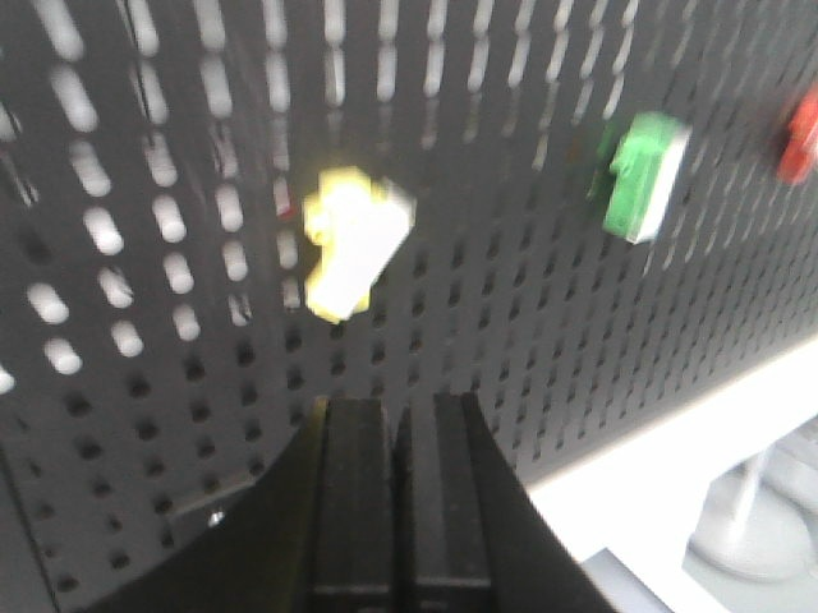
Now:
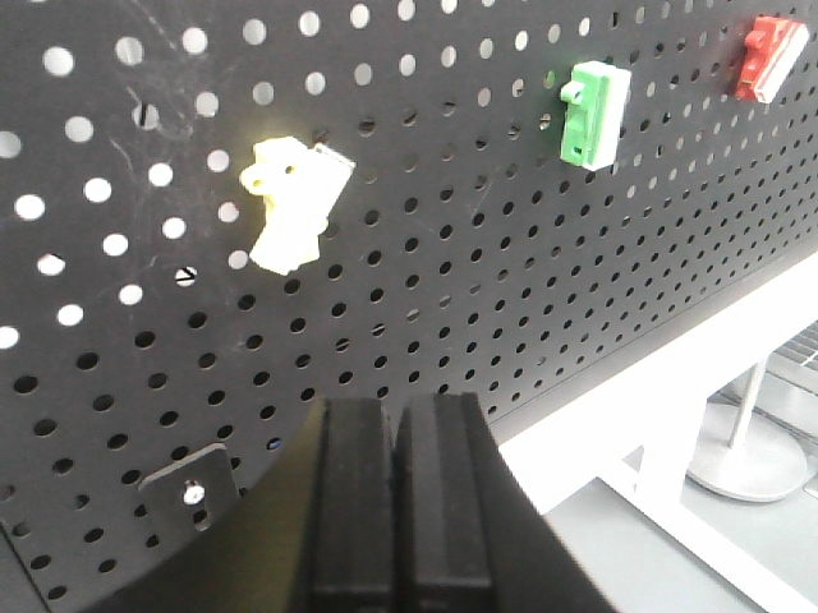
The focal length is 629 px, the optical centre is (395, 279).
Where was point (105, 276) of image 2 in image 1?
[169, 312]
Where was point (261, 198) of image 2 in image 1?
[320, 248]
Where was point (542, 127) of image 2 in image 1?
[589, 196]
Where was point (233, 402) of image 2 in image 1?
[268, 441]
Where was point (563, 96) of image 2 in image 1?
[611, 168]
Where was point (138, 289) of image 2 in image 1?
[197, 326]
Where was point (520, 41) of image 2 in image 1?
[576, 114]
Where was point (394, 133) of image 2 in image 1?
[450, 193]
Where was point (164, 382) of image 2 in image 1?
[207, 417]
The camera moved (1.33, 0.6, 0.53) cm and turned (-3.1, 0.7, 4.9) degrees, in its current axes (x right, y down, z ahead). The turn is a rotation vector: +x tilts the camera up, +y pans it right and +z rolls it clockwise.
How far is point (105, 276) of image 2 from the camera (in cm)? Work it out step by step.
In image 1: (169, 312)
Lens distortion: small
Without the rotation = (169, 312) rotated by (3.1, -0.7, -4.9) degrees = (163, 298)
Disparity in x = 163 − 105 = 58 px
Pixels from centre = 163 − 395 = -232 px
Depth = (focal length × move right − pixels from centre × move ahead) ÷ disparity = (629 × 1.33 − (-232) × 0.53) ÷ 58 = (836.57 − (-122.96)) ÷ 58 = 959.53 ÷ 58 = 16.5 cm
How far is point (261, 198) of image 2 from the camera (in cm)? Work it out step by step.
In image 1: (320, 248)
Lens distortion: small
Without the rotation = (320, 248) rotated by (3.1, -0.7, -4.9) degrees = (308, 221)
Disparity in x = 308 − 261 = 47 px
Pixels from centre = 308 − 395 = -87 px
Depth = (focal length × move right − pixels from centre × move ahead) ÷ disparity = (629 × 1.33 − (-87) × 0.53) ÷ 47 = (836.57 − (-46.11)) ÷ 47 = 882.68 ÷ 47 = 18.8 cm
